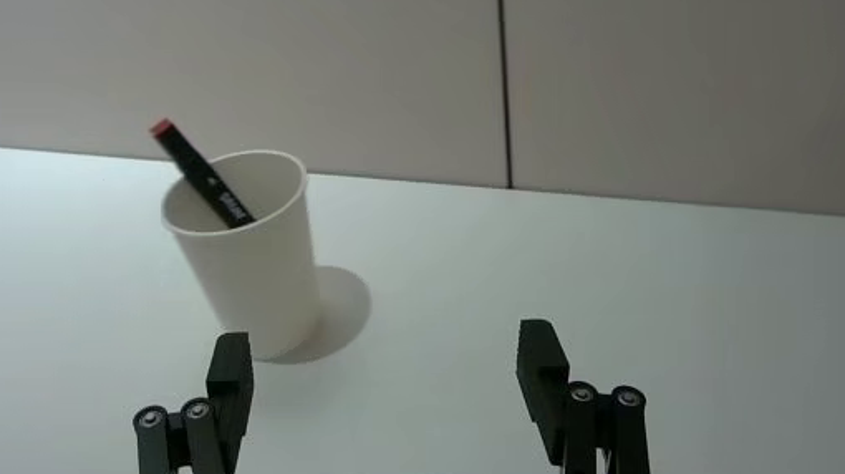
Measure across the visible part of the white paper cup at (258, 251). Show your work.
True size ≈ 7.3 cm
Edges: (200, 284), (308, 223)
Apparent size = sqrt((308 - 200)^2 + (284 - 223)^2) = 124 px
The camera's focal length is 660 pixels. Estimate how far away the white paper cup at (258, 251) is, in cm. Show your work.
Distance from the camera = focal length * true size / apparent size = 660 * 7.3 / 124 = 38.9 cm
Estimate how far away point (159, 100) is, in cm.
62.9
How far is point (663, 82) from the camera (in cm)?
44.1
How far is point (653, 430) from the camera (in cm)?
34.3
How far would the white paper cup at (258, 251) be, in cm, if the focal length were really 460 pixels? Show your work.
Distance from the camera = focal length * true size / apparent size = 460 * 7.3 / 124 = 27.1 cm
